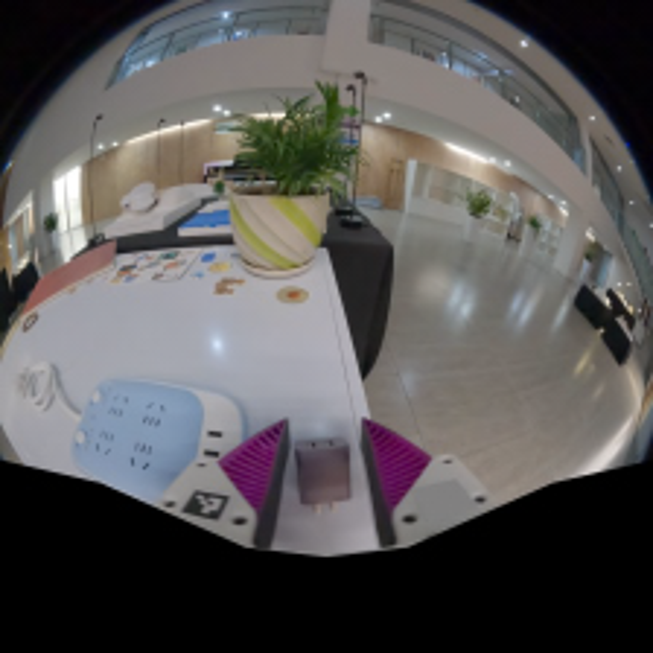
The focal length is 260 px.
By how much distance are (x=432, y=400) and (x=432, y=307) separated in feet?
3.325

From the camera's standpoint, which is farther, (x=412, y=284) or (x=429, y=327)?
(x=412, y=284)

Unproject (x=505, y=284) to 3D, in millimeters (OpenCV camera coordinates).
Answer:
(2437, -563, 2810)

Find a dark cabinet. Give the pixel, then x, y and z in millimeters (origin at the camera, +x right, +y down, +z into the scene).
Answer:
(360, 278), at (97, -139, 739)

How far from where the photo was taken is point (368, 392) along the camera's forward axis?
4.189ft

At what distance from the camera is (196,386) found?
0.795 ft

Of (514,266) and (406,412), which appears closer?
(406,412)

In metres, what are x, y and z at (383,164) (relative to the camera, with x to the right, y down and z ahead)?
(1.226, -3.492, 4.643)

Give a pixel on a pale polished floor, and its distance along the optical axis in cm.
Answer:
(482, 322), 194.9 cm

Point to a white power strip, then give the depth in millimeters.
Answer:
(132,429), 151 millimeters

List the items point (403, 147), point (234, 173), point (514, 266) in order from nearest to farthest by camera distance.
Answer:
point (234, 173) < point (514, 266) < point (403, 147)

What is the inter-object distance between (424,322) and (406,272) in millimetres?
882

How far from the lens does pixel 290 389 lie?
0.848 ft

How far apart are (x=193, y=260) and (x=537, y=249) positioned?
687.4cm

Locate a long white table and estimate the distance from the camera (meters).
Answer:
[147,351], 0.267 meters

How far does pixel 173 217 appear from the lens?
824 mm

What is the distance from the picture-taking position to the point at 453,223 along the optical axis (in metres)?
5.219

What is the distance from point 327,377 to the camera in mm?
278

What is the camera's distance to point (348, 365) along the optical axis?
0.296m

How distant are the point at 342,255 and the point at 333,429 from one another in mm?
556

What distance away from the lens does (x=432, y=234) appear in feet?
13.322

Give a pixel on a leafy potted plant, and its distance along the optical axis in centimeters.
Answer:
[287, 182], 32.5 centimeters
